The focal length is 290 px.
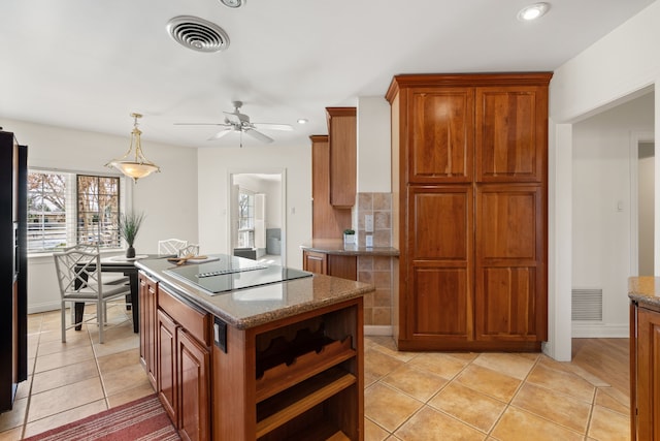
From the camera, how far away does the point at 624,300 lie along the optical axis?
2.92 metres

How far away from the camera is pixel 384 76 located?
2.63 m

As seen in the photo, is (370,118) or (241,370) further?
(370,118)

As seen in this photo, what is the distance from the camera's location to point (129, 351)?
271 centimetres

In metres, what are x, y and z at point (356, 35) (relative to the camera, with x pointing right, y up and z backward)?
(0.18, 1.29, -2.04)

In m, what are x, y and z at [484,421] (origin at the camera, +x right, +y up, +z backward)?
(0.92, -1.20, -1.74)

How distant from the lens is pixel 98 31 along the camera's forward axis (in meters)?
1.98

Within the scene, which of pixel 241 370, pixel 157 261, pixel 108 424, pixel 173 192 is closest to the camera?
pixel 241 370

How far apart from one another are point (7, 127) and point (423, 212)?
16.9 feet

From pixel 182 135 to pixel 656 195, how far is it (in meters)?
5.18

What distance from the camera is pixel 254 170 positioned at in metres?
5.23

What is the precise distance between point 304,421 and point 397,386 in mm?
909

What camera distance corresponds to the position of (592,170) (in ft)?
9.55

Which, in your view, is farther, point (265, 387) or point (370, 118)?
point (370, 118)

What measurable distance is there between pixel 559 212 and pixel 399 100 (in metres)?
1.67

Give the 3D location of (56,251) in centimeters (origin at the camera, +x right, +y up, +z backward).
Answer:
(-374, -42, -399)

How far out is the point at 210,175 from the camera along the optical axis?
5.32m

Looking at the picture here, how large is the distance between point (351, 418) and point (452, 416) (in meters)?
0.80

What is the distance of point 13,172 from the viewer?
1.80m

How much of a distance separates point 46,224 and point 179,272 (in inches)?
150

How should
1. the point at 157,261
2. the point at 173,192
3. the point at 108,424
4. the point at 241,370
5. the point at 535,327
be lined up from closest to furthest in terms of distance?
the point at 241,370 → the point at 108,424 → the point at 157,261 → the point at 535,327 → the point at 173,192

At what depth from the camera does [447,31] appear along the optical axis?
200 centimetres

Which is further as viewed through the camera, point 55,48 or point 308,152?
point 308,152
